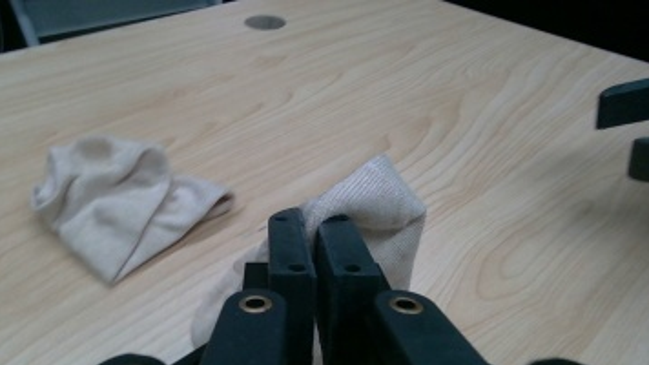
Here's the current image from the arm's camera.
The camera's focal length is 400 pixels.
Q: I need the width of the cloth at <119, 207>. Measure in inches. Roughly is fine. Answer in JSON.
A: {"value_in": 3}
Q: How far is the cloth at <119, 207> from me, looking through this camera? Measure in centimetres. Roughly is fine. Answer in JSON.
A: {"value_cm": 22}
